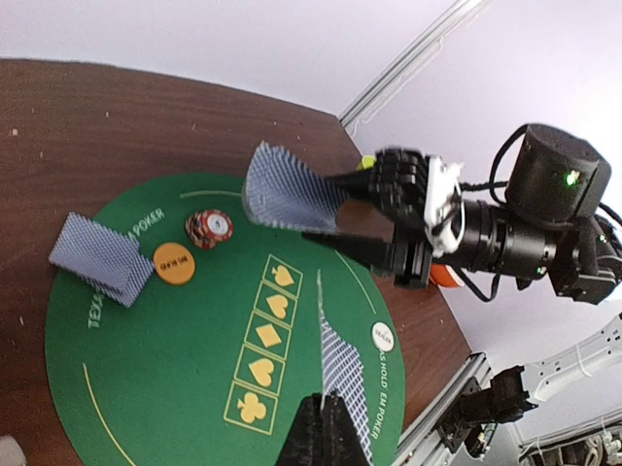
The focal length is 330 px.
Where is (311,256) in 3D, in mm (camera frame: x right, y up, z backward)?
(-13, -21, -490)

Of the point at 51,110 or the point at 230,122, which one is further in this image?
the point at 230,122

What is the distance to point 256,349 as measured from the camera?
0.35m

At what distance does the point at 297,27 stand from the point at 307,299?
0.52 m

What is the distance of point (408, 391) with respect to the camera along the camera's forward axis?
1.549 ft

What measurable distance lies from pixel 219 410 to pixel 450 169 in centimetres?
29.1

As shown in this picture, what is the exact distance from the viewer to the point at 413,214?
165 millimetres

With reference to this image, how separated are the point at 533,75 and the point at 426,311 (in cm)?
58.5

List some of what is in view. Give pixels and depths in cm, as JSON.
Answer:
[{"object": "tiny green LED", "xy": [569, 177], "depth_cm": 16.6}]

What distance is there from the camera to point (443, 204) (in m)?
0.17

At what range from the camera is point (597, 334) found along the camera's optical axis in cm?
35.0

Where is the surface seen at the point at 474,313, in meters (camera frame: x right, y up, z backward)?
(0.364, -0.166, -0.702)

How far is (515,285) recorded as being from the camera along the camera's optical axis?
0.64m

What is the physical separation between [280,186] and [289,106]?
0.58 m

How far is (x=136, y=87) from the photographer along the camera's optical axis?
0.43 m

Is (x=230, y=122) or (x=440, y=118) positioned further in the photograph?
(x=440, y=118)

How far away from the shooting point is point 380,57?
28.68 inches

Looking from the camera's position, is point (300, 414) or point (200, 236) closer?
point (300, 414)
